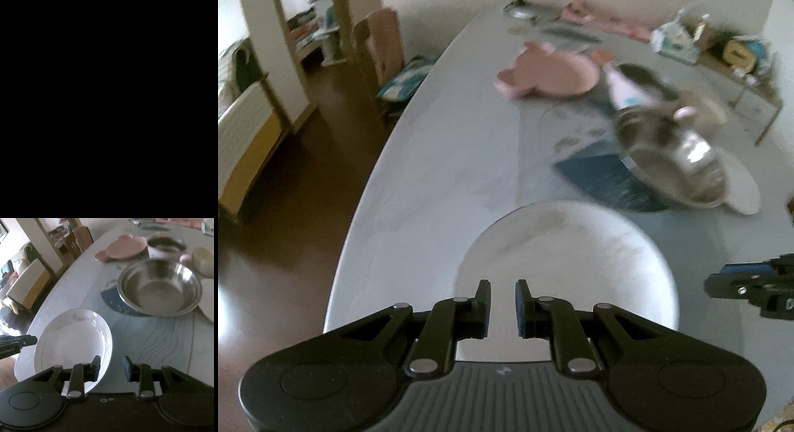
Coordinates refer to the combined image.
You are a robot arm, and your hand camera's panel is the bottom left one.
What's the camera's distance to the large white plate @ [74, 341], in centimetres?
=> 28.7 cm
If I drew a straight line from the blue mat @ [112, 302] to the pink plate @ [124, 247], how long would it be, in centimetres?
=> 30.4 cm
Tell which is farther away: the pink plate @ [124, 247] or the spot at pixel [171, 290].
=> The pink plate @ [124, 247]
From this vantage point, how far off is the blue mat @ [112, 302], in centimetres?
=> 32.3 cm
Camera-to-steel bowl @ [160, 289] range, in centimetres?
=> 29.7 cm
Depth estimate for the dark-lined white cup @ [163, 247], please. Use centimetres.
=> 33.0 cm
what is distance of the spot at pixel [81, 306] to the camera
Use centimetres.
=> 35.0 cm
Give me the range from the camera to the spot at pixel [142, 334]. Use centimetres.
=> 25.4 cm
